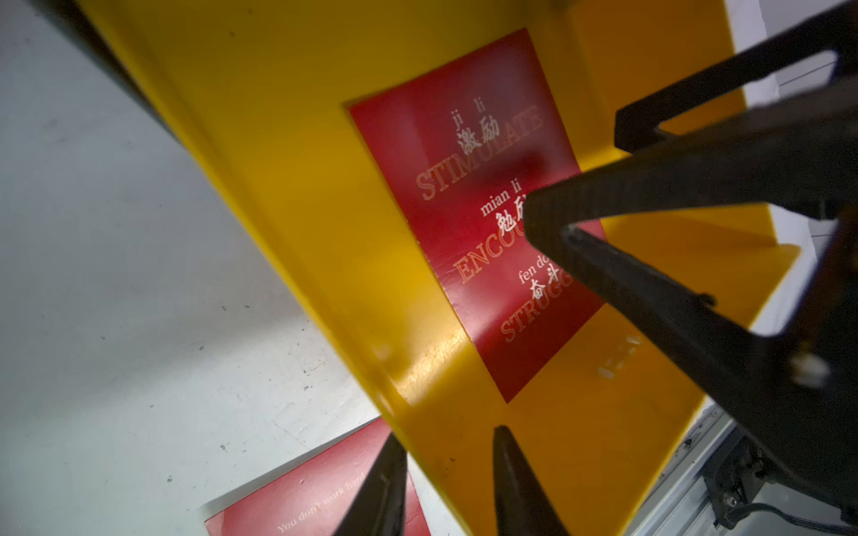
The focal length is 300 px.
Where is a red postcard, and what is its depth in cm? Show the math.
Pixel: (466, 138)
Edges: (437, 69), (562, 345)
Span in pixels = √((562 - 437)² + (345 - 69)²) = 303 px
Actual span ≈ 14.0 cm
Depth = focal length × actual span / span in pixels = 300 × 14.0 / 303 = 13.9 cm
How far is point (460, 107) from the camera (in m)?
0.128
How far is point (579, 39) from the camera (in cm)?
16.1
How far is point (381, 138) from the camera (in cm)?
11.4
